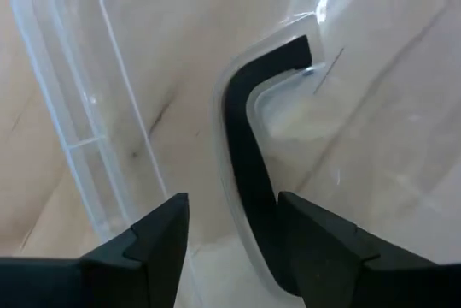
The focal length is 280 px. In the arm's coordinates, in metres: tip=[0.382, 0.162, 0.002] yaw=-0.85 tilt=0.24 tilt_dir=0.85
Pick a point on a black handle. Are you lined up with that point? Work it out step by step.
Black handle: pixel (246, 154)
Where the gripper would land: (229, 200)
Error right in the image ≈ 0.007 m
Error up in the image ≈ 0.020 m
Image right, in the arm's axes = (cos(yaw), sin(yaw)) = (cos(-0.85), sin(-0.85)) = (0.660, -0.751)
Image up, in the arm's axes = (-sin(yaw), cos(yaw)) = (0.751, 0.660)
Move = error right · image right + error up · image up = 0.007 · (0.660, -0.751) + 0.020 · (0.751, 0.660) = (0.020, 0.008) m
Target = tip + move = (0.382, 0.162) + (0.020, 0.008) = (0.402, 0.170) m
Length of the move = √(0.020² + 0.008²) = 0.022 m
Lined up (within 0.02 m)? 0.022 ≥ 0.02, so no
